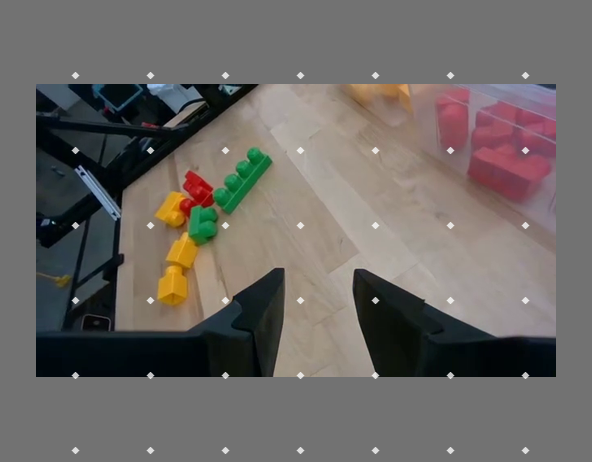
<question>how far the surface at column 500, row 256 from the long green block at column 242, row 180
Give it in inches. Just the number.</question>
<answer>15.1</answer>
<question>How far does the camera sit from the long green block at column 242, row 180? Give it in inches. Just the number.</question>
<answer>18.4</answer>
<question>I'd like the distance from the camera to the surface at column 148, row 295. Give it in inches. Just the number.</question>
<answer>18.2</answer>
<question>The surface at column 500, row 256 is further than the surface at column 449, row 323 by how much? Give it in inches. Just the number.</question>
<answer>7.8</answer>
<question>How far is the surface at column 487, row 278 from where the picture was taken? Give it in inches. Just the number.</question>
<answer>10.0</answer>
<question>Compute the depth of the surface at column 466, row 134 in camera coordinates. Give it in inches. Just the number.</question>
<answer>10.2</answer>
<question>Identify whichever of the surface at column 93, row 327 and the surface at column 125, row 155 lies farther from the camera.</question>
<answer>surface at column 125, row 155</answer>
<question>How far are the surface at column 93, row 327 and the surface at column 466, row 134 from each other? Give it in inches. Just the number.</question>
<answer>23.3</answer>
